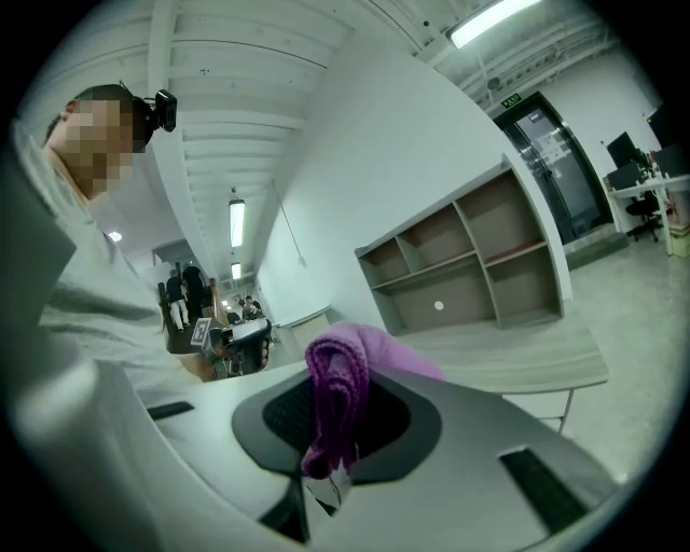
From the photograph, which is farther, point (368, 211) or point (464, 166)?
point (368, 211)

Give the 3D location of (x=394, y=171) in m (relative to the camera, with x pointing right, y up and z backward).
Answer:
(0.272, 0.572, -0.799)

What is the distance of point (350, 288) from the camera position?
1.351 meters

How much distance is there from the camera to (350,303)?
1405 mm

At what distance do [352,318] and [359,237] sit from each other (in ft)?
2.421

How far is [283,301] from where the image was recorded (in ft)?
9.587

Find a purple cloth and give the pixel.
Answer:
[343,372]

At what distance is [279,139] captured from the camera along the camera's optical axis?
1408 millimetres

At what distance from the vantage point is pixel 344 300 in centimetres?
146.6

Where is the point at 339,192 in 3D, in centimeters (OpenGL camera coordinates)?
(-4.7, 62.3, -115.5)

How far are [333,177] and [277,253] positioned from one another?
1681mm

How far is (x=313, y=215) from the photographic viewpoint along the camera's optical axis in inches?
58.31

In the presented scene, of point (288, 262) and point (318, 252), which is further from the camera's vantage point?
point (288, 262)

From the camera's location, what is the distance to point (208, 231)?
7.253 ft

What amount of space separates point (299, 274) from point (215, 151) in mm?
1716

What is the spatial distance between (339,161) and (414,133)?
596 millimetres

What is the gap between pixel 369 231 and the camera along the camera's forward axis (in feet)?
3.453

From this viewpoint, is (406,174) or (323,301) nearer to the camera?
(406,174)
